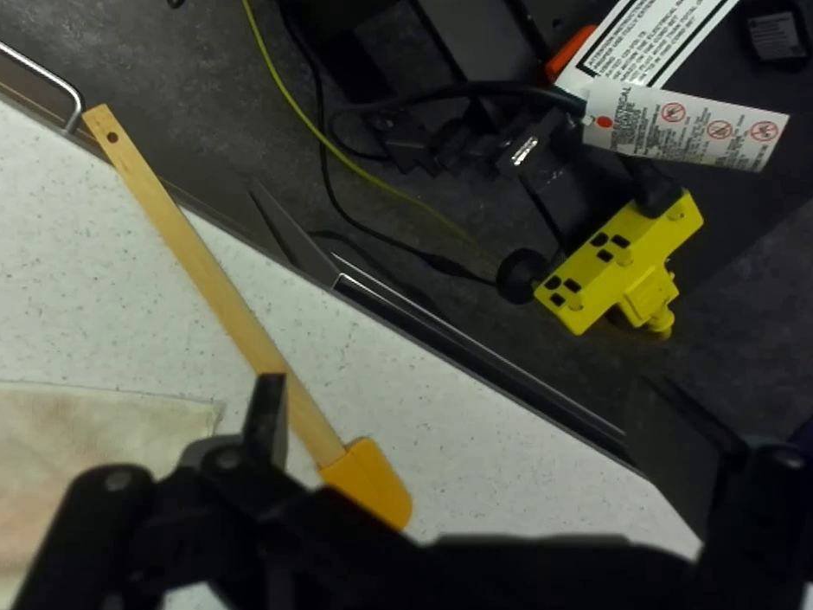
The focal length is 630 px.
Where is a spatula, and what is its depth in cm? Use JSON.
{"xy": [234, 313], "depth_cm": 32.5}
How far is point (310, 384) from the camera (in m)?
0.350
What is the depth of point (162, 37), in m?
1.017
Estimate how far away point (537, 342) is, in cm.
123.3
